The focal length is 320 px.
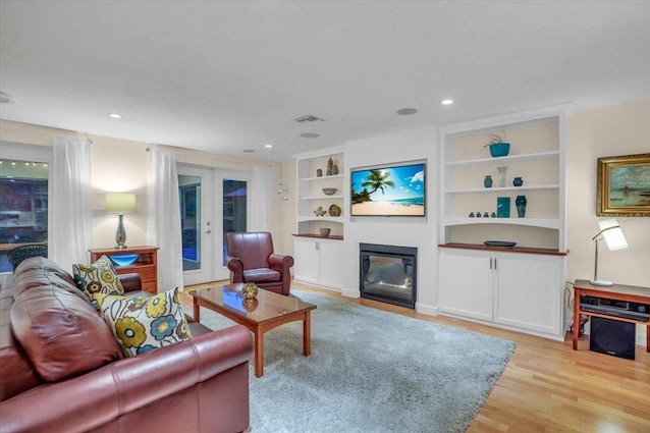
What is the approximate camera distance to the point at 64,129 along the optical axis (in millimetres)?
4051

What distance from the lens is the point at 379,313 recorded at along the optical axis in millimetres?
3926

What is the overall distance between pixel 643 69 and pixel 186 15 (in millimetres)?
3185

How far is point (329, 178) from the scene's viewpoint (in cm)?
560

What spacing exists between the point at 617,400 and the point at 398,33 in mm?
2791

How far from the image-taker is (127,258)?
4.27 m

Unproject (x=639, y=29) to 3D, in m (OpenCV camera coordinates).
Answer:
(1.81, -1.08, 1.85)

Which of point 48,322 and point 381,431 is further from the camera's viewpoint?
point 381,431

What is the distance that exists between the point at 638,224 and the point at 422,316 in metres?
2.28

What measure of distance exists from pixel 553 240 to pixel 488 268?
0.73 m

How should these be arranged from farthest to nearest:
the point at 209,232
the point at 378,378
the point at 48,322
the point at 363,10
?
the point at 209,232 → the point at 378,378 → the point at 363,10 → the point at 48,322

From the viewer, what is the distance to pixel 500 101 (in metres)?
3.02

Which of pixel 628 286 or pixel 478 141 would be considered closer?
pixel 628 286

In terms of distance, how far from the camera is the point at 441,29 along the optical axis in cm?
186

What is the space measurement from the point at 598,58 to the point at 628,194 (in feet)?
5.22

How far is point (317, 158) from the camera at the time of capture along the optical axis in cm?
579

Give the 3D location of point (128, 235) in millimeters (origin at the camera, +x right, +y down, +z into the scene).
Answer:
(-2859, 282, 4688)

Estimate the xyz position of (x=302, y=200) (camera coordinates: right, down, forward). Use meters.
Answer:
(-0.42, -0.30, 5.89)

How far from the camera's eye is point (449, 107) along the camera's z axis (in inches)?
126

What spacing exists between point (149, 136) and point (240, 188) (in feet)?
6.75

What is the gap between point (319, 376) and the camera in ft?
7.93

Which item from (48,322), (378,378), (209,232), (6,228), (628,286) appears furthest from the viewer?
(209,232)
